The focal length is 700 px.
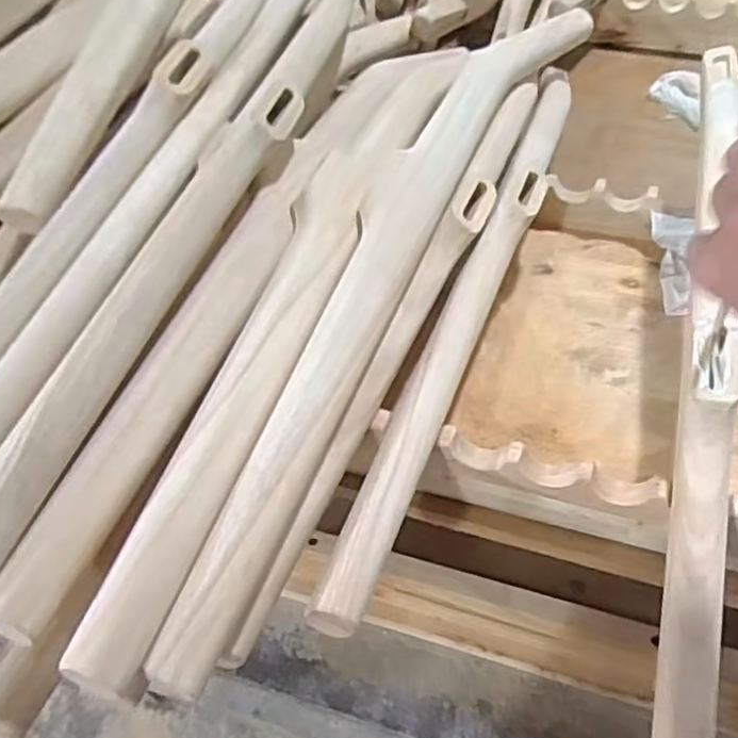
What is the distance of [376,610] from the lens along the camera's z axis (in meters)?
0.628

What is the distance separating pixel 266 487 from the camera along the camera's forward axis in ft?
1.381

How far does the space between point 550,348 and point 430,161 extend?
18.7cm

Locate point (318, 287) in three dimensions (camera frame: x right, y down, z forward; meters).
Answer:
(-0.036, -0.060, 0.529)

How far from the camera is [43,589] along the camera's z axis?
36.9cm

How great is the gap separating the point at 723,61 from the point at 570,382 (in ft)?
1.088

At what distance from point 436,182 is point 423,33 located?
1.164 ft

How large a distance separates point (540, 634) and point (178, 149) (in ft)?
1.657

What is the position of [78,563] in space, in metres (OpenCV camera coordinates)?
(-0.155, 0.106, 0.387)

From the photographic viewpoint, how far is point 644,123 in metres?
0.857

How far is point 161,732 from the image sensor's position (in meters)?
1.315

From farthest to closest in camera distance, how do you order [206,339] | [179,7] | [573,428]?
[179,7] > [573,428] > [206,339]

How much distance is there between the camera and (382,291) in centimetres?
52.7

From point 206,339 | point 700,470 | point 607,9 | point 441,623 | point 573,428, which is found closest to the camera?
point 700,470

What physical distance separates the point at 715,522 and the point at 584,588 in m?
0.268

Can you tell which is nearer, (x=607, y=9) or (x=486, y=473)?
(x=486, y=473)

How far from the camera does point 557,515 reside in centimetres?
50.0

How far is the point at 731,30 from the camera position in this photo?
2.975ft

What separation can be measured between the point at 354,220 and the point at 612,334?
0.244m

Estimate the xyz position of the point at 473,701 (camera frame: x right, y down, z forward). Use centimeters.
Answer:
(9.2, 29.3, 59.3)

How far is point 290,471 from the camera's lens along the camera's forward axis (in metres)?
0.435

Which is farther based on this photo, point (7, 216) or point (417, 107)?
point (417, 107)
